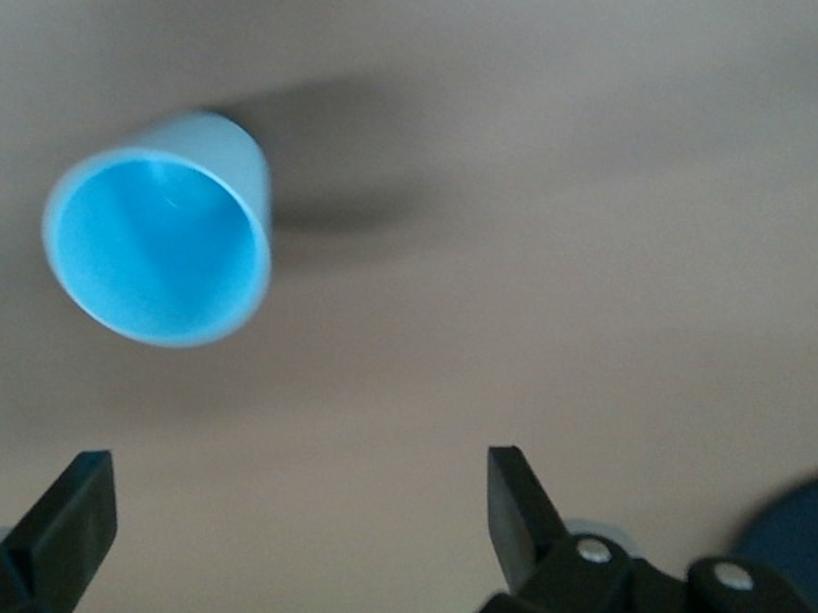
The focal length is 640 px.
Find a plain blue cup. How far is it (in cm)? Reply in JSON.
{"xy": [156, 227], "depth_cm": 28.7}
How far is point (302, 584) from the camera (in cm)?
42.3
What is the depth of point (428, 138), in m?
0.287
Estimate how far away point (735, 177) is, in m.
0.291
